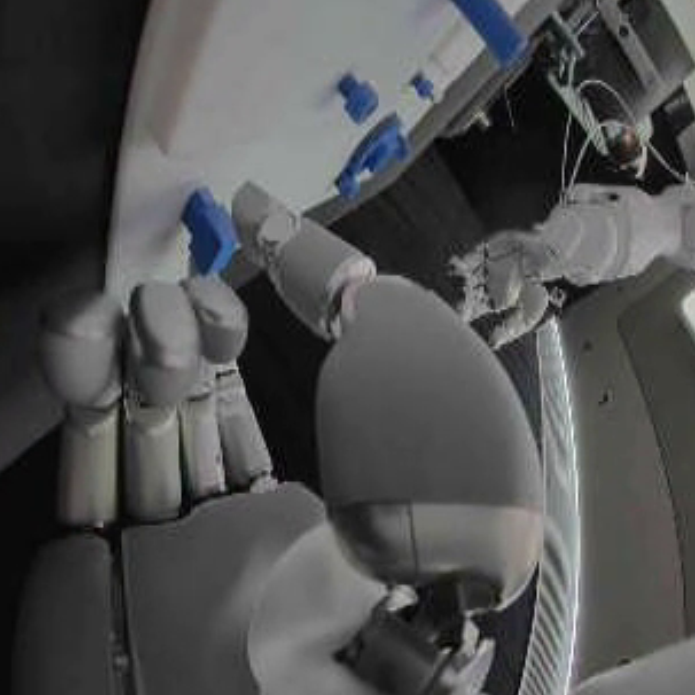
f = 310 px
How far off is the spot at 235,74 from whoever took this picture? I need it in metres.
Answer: 0.056 m.
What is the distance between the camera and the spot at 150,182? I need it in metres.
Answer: 0.074 m.
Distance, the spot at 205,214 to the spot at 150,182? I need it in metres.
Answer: 0.024 m.
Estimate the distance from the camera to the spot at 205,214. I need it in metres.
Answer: 0.097 m.
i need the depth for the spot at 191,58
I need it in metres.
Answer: 0.044 m.
